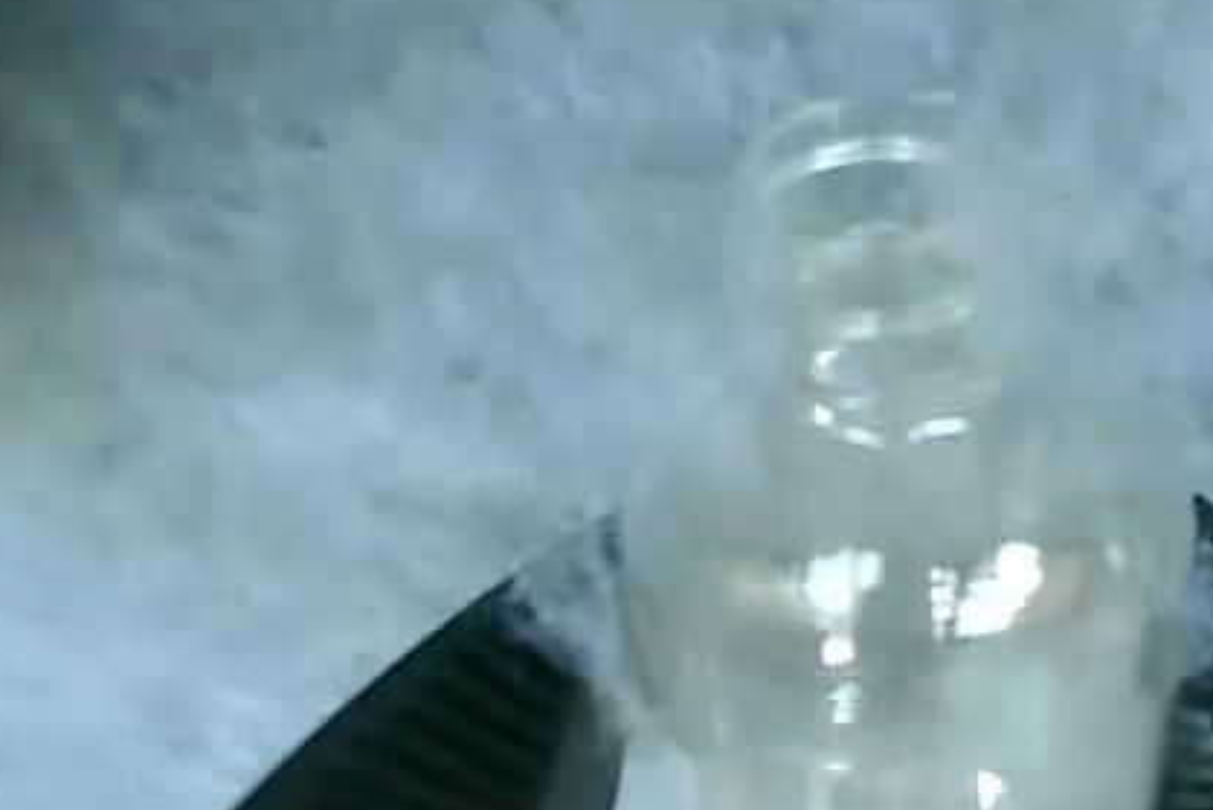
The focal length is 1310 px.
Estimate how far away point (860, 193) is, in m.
0.09
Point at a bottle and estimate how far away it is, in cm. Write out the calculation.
Pixel: (906, 582)
Opposite edges: (625, 573), (1188, 573)
Span in the image = 1188 − 625 = 563 px
True span ≈ 4.8 cm
Distance = focal length × true span ÷ span in the image = 1310 × 4.8 ÷ 563 = 11.2 cm
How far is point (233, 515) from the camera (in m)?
0.14
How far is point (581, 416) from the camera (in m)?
0.12
